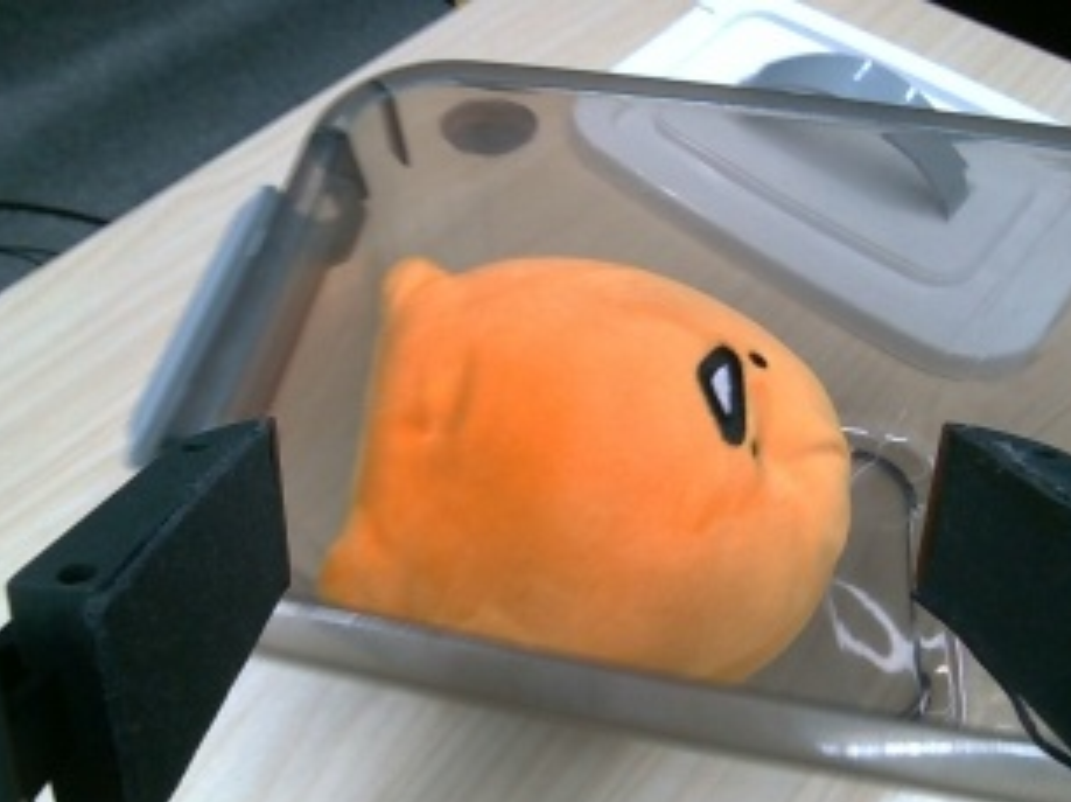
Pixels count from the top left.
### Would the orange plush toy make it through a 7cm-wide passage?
No.

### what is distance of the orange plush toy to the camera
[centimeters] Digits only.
17.2

